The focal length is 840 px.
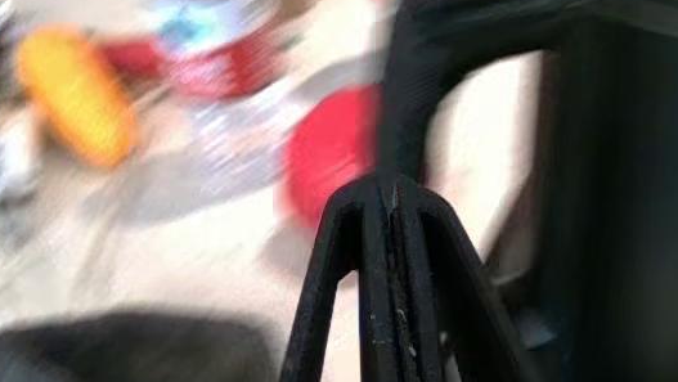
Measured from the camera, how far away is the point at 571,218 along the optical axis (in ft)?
0.834

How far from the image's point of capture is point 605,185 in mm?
238

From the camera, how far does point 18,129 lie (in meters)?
0.513

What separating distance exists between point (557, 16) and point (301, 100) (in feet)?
1.111

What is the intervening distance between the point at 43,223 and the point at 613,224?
1.140 ft

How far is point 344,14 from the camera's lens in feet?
2.079

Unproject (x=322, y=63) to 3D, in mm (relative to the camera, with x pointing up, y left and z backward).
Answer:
(87, 13, -584)

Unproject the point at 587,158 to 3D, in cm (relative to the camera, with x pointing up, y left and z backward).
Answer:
(0.9, -7.0, -23.8)

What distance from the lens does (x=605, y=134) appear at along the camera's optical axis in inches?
9.00

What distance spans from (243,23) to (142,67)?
0.171 m

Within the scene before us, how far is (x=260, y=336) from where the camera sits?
1.219 ft

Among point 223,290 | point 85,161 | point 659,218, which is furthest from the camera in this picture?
point 85,161

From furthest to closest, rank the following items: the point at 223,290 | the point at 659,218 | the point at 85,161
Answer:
1. the point at 85,161
2. the point at 223,290
3. the point at 659,218

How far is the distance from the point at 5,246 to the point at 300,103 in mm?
203

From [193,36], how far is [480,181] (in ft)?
0.558

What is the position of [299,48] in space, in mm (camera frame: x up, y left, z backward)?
(101, 30, -605)

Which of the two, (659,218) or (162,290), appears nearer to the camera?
(659,218)

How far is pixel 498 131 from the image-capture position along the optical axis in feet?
1.611

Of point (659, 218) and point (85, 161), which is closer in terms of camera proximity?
point (659, 218)

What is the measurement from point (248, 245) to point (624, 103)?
259 millimetres

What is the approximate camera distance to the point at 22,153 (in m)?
0.493

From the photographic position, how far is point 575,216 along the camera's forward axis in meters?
0.253
